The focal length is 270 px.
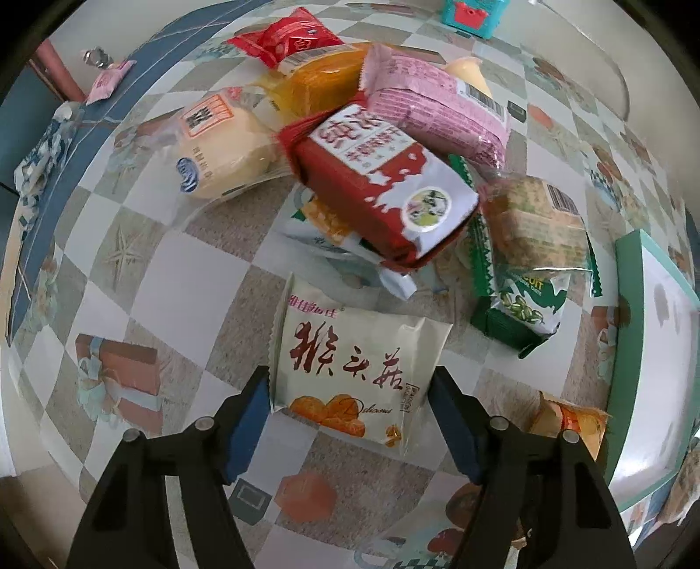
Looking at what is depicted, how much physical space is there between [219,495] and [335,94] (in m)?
0.180

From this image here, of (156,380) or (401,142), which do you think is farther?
(156,380)

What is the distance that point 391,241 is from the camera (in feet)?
0.271

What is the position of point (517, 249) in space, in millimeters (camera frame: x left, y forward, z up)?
(-69, 92, 21)

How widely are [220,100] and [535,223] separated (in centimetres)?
16.1

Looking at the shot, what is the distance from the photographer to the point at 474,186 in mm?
100

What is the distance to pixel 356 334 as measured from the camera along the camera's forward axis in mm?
103

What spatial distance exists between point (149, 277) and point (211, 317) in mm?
54

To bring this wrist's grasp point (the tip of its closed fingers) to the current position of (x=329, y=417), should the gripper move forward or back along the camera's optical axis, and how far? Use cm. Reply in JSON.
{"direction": "back", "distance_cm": 3.2}

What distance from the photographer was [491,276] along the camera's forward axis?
0.317 feet

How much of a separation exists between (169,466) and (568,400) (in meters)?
0.201

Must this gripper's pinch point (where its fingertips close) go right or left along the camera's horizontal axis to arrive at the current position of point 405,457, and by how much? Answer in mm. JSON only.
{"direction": "right", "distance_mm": 28}

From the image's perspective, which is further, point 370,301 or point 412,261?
point 370,301

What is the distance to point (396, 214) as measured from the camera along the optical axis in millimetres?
80

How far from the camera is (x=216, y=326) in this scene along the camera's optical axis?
12.5cm

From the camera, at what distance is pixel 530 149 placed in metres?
0.147

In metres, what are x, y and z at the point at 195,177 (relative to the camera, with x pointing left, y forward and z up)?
(0.066, 0.093, 0.053)

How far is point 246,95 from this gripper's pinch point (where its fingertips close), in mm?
211

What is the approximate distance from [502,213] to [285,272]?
0.340 ft

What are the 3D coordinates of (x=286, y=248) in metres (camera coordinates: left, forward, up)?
(0.031, 0.132, 0.026)

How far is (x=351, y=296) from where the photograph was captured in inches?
5.04

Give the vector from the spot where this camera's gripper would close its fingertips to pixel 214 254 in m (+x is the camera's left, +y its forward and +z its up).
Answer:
(0.072, 0.000, 0.060)

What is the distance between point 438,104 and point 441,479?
0.192 meters

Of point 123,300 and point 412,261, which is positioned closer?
point 412,261

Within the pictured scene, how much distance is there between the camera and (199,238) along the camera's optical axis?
132mm
